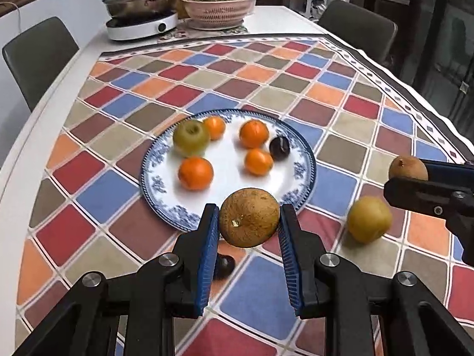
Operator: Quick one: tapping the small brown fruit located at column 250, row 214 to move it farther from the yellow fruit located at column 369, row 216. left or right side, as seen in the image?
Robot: right
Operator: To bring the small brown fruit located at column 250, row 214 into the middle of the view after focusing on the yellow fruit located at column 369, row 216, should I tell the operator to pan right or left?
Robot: left
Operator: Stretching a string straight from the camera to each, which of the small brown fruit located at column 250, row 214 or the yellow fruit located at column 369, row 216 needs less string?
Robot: the small brown fruit
